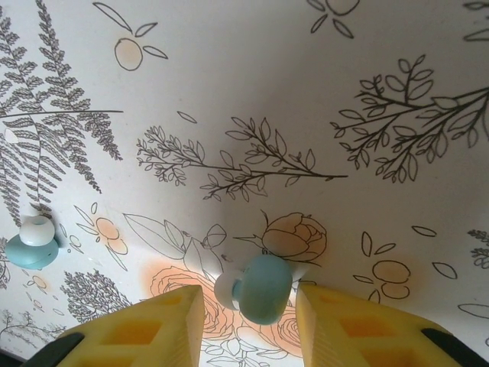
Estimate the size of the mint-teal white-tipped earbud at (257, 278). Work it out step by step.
True size ≈ 1.9 cm
Opposite edges: (241, 313), (270, 254)
Size in the image = √((270 − 241)² + (313 − 254)²) = 66 px
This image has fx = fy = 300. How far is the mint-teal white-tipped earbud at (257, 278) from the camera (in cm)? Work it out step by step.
Depth = focal length × true size / size in the image = 300 × 1.9 / 66 = 8.6 cm
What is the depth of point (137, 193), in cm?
9.8
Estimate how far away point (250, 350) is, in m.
0.116
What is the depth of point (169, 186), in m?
0.091
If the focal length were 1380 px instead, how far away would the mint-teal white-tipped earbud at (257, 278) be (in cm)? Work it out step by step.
Depth = focal length × true size / size in the image = 1380 × 1.9 / 66 = 39.7 cm
